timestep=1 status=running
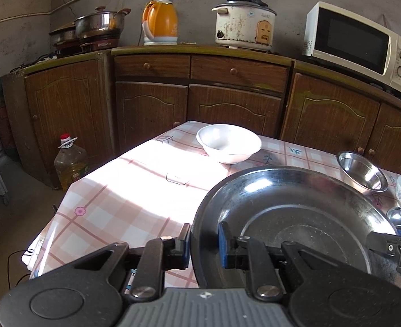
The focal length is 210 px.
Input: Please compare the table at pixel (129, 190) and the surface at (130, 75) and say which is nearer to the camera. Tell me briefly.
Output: The table at pixel (129, 190).
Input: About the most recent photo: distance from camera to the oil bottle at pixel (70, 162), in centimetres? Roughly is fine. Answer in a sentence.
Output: That's 84cm.
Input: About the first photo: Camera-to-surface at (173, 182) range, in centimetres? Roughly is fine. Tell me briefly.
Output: 42cm from the camera.
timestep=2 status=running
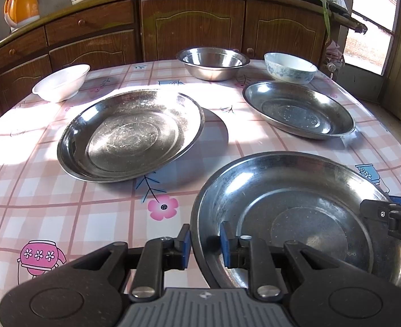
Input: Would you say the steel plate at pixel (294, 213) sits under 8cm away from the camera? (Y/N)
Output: N
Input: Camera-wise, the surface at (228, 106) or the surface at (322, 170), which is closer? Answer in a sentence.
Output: The nearer one is the surface at (322, 170).
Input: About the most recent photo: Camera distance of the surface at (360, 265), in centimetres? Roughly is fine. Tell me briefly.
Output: Estimated at 13cm.
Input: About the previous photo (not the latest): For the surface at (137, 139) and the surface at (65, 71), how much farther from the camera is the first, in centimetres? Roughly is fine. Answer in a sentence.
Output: My estimate is 26cm.
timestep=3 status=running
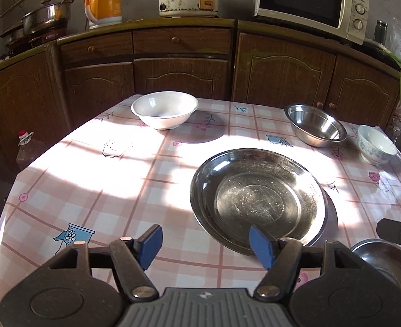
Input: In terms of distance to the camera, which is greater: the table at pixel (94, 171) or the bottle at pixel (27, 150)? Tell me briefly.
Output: the bottle
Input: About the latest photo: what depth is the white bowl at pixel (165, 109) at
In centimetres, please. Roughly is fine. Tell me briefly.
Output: 52cm.
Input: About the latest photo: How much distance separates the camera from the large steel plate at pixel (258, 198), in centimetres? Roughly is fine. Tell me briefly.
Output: 33cm, roughly.
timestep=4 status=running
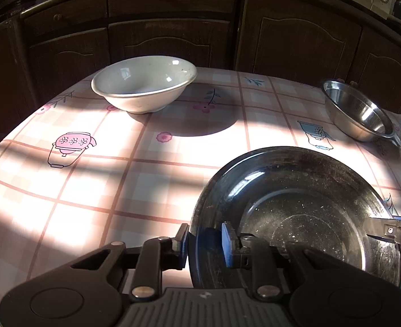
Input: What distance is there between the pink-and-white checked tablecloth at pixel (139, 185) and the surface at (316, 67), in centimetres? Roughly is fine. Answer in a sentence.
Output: I get 63cm.
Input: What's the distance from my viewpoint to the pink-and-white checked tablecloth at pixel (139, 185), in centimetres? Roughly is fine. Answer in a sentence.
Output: That's 21cm.
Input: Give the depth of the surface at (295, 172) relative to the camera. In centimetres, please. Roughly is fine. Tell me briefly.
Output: Depth: 21cm.
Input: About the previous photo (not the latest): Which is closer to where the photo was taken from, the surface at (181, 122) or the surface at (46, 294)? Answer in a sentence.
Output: That would be the surface at (46, 294).
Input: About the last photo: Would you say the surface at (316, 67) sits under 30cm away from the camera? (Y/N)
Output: N
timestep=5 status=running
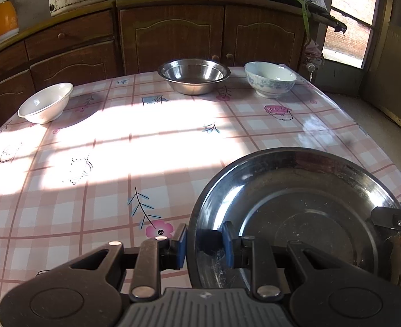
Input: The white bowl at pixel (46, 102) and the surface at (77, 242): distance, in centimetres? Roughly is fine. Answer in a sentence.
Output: They're about 42cm apart.
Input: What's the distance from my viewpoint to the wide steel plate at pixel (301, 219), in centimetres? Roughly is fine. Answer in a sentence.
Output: The depth is 18cm.
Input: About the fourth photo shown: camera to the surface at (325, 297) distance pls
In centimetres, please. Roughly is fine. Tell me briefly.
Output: Looks like 5cm.
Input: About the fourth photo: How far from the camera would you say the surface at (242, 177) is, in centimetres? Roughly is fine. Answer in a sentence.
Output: Its depth is about 20cm.
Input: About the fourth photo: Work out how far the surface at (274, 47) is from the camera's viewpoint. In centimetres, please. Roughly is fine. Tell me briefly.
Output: Estimated at 53cm.
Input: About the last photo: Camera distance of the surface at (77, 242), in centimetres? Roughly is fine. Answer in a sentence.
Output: It's roughly 22cm from the lens.
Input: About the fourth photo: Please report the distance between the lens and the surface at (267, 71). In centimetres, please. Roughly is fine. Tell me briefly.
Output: Close to 59cm.
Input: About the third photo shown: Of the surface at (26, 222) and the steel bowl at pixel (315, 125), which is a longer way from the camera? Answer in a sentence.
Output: The steel bowl at pixel (315, 125) lies farther out.
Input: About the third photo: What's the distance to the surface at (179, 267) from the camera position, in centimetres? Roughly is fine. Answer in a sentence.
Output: The surface at (179, 267) sits about 24cm away.
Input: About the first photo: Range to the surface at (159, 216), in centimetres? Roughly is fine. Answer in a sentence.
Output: It's roughly 35cm from the lens.
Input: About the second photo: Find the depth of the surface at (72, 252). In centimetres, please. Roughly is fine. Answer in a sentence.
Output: The surface at (72, 252) sits about 17cm away.
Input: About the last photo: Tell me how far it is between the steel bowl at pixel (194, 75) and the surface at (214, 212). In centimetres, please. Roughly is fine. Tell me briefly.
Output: About 44cm.
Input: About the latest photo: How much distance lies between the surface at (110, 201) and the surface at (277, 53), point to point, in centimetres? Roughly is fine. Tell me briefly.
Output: Somewhere around 87cm.
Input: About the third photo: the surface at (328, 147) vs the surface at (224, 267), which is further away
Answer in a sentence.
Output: That's the surface at (328, 147).
